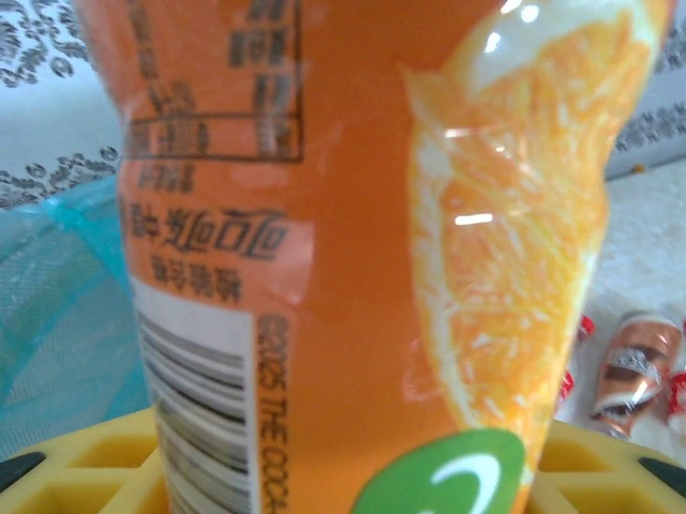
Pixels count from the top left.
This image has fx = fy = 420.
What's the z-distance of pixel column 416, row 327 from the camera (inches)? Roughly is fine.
2 inches
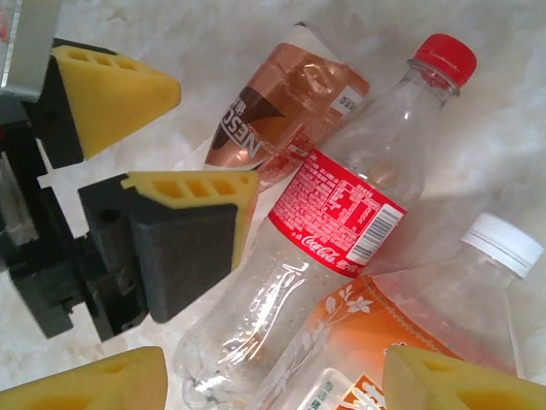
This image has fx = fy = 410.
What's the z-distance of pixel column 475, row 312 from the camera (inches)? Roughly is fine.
7 inches
